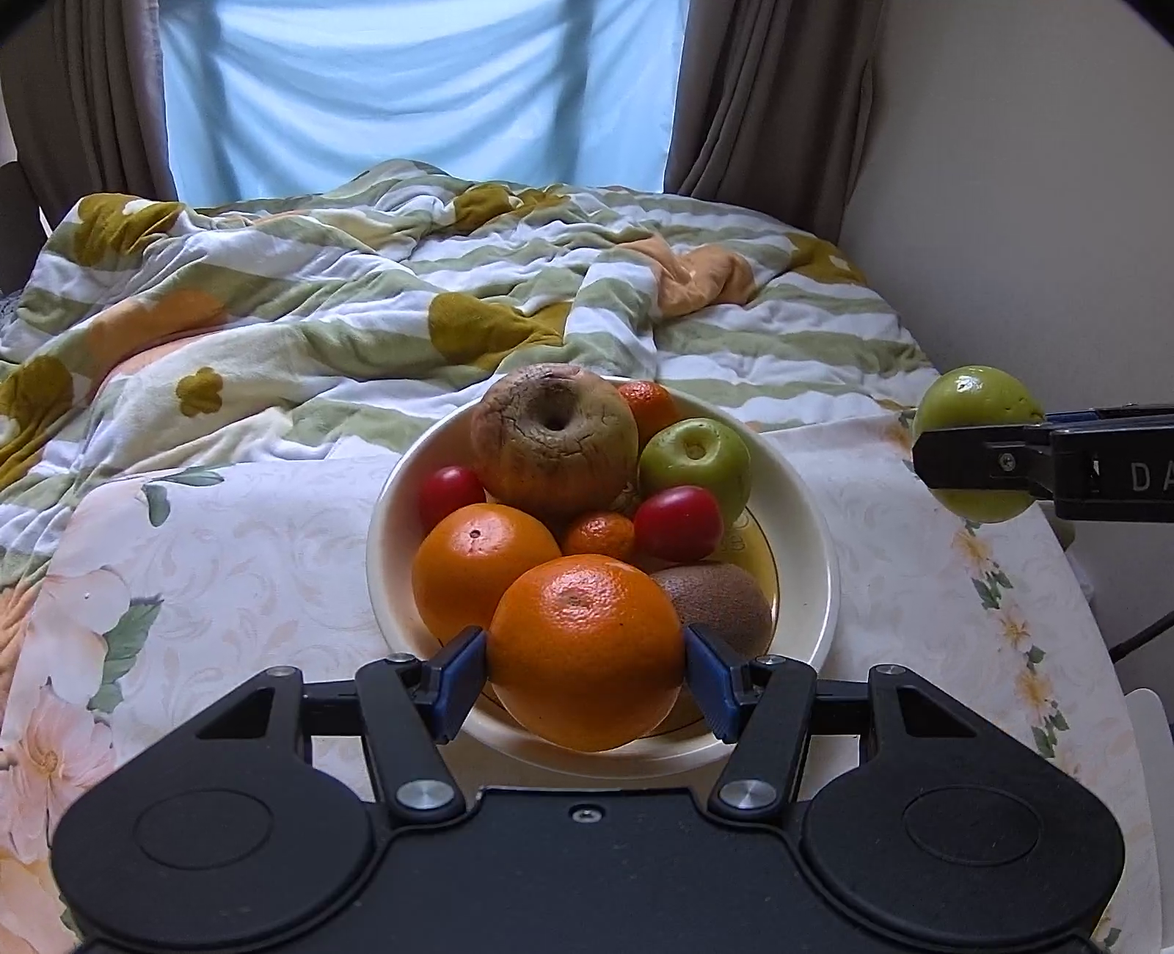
> Nearer to camera: the small green apple near column 695, row 464, or the brown kiwi?
The brown kiwi.
> Please tell me whether the large round orange or the wrinkled brown apple near column 555, row 441 is farther from the camera.
The wrinkled brown apple.
> What's the grasp width for the wrinkled brown apple near column 555, row 441?
70 mm.
> How far would I have to move to get from the large round orange near column 585, row 650 to the cream ceramic bowl near column 804, row 507 in a straight line?
159 mm.
> What depth would a depth sensor at the camera report for the cream ceramic bowl?
243 mm.
> What's the as-the-crow-flies distance from the striped green-and-white floral blanket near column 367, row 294 to the wrinkled brown apple near column 555, row 441?
578 mm.
